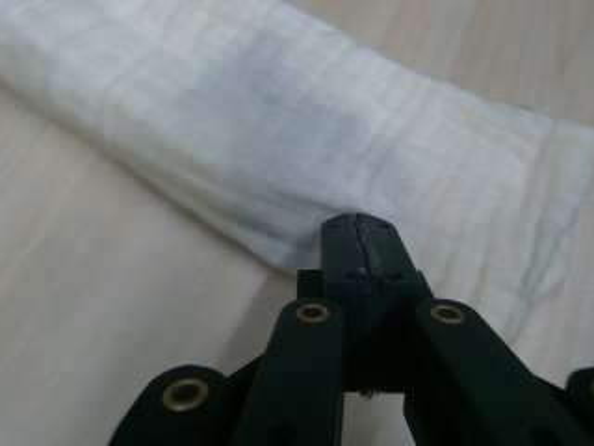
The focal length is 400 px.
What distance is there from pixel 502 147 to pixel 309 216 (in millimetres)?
72

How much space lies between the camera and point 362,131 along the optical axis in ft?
0.365

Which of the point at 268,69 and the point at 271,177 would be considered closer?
the point at 271,177

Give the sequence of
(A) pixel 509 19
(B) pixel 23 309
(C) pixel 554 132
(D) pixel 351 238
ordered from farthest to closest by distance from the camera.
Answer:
(A) pixel 509 19
(C) pixel 554 132
(B) pixel 23 309
(D) pixel 351 238

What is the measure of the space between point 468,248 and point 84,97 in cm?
12.1

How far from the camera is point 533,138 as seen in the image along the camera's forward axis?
129 mm

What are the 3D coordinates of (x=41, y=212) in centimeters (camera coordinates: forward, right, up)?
(12.0, -7.3, 0.3)

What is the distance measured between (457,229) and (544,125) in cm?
6.5

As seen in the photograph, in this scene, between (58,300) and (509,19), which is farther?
(509,19)

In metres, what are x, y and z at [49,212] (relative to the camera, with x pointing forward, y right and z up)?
(0.120, -0.071, 0.003)

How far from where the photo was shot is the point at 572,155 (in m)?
0.128

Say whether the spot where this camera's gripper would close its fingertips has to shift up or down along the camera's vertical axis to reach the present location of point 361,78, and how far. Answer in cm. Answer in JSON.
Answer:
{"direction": "up", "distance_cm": 5.1}

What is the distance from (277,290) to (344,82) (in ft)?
0.209

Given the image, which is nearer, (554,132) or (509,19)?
(554,132)

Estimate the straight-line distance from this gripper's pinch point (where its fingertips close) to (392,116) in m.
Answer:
0.040

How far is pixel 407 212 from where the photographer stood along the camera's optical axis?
101 mm

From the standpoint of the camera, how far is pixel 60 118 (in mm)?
130

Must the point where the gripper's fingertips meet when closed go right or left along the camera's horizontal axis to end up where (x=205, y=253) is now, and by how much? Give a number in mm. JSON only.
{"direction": "left", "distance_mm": 42}

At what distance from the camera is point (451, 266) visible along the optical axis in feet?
0.319

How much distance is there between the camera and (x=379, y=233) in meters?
0.092

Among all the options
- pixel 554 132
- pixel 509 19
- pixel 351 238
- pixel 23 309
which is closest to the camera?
pixel 351 238

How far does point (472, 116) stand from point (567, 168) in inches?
1.42

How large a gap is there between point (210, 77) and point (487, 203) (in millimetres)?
89

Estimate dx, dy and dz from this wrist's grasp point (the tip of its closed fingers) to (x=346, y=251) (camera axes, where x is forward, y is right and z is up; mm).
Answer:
(-28, -6, 1)

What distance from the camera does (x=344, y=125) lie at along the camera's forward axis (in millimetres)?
111

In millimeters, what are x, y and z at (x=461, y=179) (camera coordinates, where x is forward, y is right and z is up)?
(107, 45, 12)

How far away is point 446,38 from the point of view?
14.8cm
